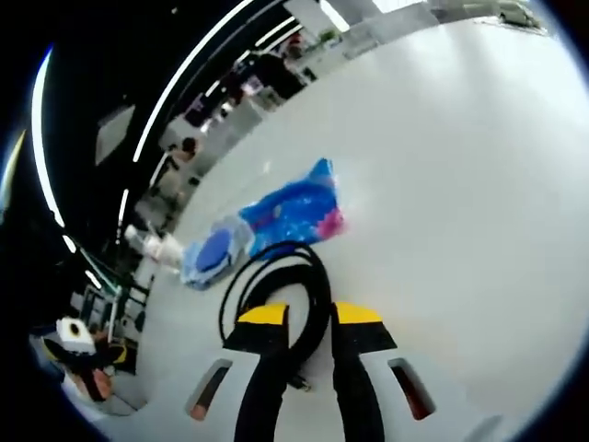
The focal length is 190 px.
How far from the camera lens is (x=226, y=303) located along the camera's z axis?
0.709ft

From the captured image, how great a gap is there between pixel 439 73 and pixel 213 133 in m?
1.14

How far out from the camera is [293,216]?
0.678 feet

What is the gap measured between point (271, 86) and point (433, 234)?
2862 millimetres

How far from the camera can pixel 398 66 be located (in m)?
0.31

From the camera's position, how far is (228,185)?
20.52 inches

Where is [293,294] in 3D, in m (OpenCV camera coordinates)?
(-0.011, 0.070, 0.163)

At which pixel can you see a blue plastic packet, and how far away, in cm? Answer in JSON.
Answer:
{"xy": [290, 212], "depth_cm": 21.2}

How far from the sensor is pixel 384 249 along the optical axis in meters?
0.14

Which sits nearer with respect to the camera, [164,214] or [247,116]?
[247,116]

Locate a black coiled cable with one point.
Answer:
[276, 250]

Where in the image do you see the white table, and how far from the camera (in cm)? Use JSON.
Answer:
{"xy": [460, 184], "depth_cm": 11.5}

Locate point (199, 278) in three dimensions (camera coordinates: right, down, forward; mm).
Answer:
(-184, 109, 291)

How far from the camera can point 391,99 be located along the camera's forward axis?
24.5 centimetres

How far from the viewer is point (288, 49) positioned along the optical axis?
3.27 metres

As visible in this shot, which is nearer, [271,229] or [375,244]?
[375,244]

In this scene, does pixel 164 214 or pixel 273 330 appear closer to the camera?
pixel 273 330

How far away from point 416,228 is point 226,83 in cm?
353.7

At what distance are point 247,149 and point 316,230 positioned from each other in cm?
57.9

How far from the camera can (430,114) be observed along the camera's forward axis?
0.17 meters
